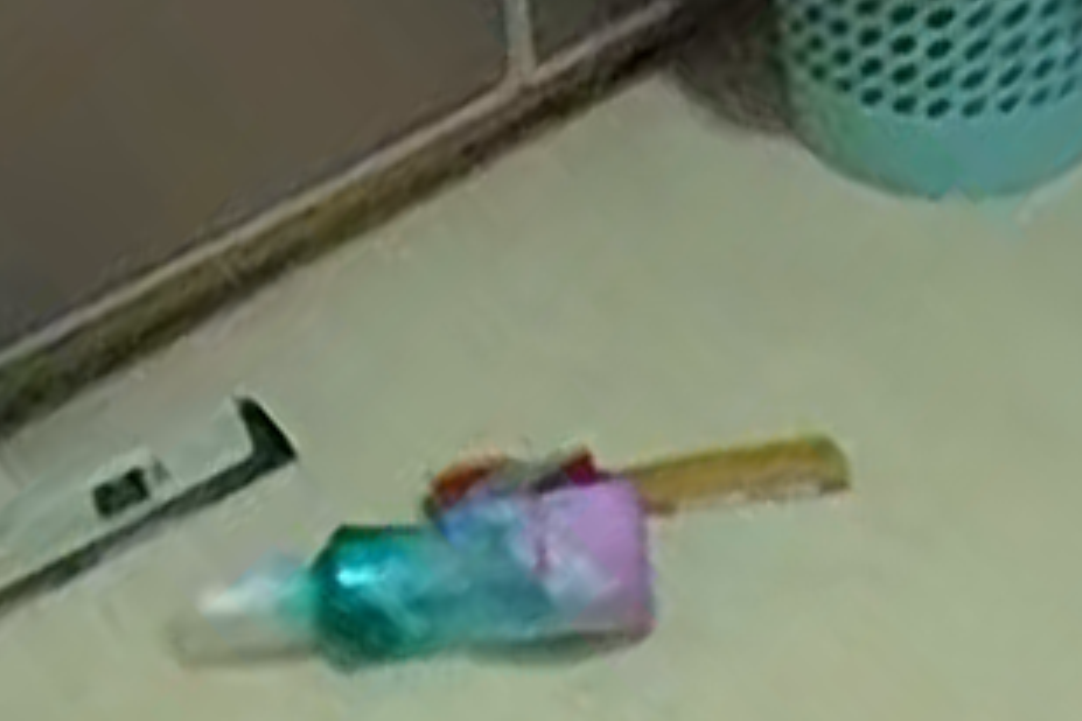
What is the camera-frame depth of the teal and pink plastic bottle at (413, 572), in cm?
121.8
